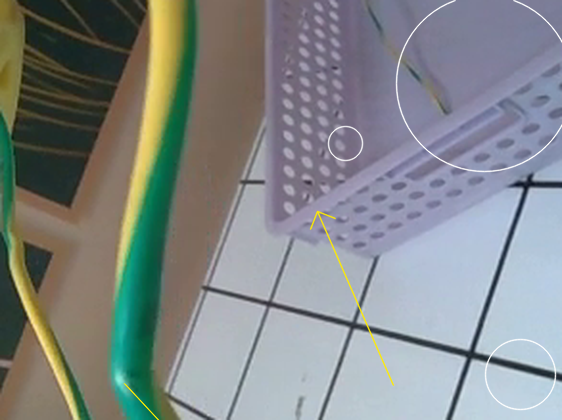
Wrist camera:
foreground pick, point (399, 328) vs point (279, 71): point (399, 328)
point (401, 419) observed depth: 0.431 meters
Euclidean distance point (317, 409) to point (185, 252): 0.250 meters
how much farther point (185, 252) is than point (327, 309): 0.170 meters
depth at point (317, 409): 0.489 meters
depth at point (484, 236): 0.441 meters
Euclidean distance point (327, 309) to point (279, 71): 0.169 meters
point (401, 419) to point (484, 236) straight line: 0.115 meters
